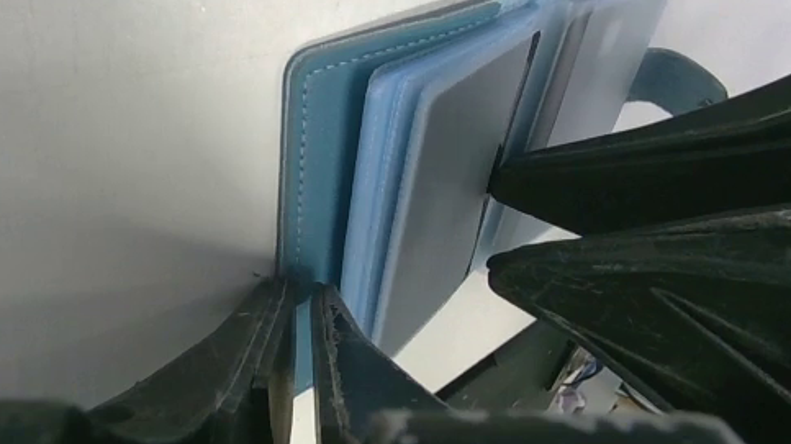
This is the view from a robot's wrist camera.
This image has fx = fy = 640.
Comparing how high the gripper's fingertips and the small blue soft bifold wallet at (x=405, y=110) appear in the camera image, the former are lower.
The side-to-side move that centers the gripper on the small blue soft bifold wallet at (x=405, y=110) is 2.1 cm right.
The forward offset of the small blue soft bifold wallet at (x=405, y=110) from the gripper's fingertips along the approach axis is 1.6 cm.
